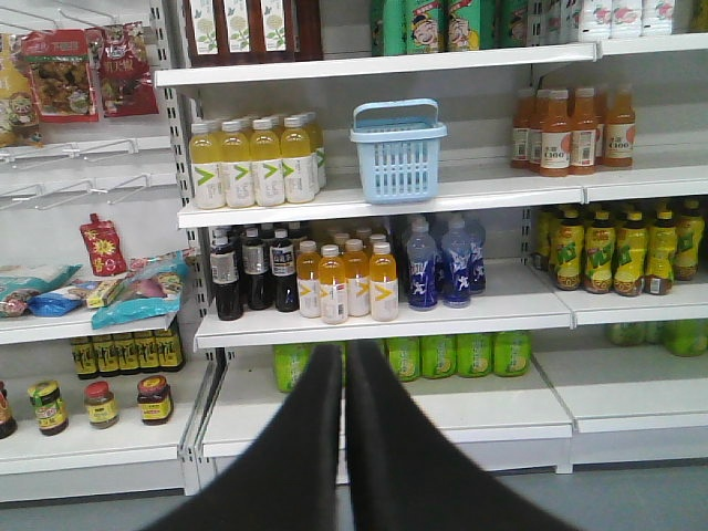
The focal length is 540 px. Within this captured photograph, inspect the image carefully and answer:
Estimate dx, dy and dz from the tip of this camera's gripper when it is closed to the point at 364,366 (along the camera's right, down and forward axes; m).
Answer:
(0.004, -0.007, -0.017)

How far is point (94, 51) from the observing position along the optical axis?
1.363 metres

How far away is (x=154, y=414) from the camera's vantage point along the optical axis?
4.499 feet

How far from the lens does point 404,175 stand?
1.136m

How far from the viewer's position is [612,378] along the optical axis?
1.443m

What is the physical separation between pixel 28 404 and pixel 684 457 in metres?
1.707

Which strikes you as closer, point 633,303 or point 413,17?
point 413,17

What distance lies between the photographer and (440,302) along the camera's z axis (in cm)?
137.2

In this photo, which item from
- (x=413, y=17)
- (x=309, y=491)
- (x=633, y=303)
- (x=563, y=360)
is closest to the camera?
(x=309, y=491)

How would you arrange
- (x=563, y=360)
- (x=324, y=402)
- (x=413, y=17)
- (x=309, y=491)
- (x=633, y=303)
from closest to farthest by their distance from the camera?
(x=309, y=491) → (x=324, y=402) → (x=413, y=17) → (x=633, y=303) → (x=563, y=360)

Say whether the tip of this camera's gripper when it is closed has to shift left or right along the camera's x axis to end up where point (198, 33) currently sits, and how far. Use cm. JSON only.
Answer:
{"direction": "left", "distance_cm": 28.4}

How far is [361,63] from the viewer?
3.570 feet

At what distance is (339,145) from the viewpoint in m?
1.504

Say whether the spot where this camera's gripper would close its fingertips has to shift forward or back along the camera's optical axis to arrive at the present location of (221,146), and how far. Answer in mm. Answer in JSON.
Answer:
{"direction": "forward", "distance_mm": 1053}

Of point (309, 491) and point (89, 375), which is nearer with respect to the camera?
point (309, 491)

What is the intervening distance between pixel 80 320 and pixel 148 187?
0.419 meters

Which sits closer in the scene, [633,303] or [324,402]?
[324,402]

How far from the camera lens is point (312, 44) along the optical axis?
1344 mm

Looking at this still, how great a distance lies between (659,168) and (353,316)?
0.798 meters

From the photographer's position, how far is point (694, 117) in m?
1.476

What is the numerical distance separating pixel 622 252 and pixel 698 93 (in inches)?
20.82

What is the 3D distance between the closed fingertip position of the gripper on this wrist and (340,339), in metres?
1.188

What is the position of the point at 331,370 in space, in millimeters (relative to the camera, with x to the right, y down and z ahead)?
(-1, 23, 100)

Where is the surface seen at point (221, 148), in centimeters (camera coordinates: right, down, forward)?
(-25.2, -20.5, 117.4)

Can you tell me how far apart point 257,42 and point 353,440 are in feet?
3.701

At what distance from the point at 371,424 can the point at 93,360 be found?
1714 mm

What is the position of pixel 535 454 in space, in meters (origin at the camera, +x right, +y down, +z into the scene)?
(0.479, 0.512, 1.346)
